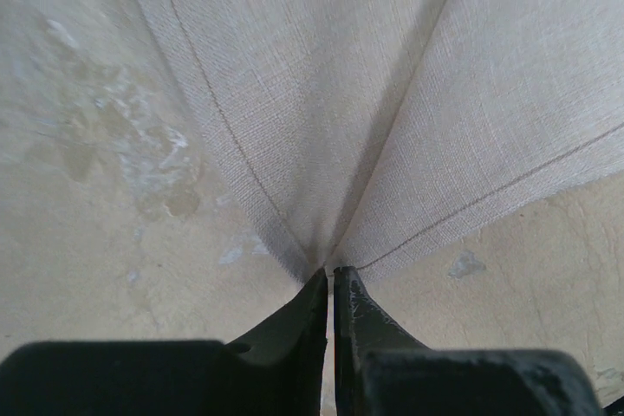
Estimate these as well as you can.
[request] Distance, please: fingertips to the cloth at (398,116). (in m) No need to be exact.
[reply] 0.06
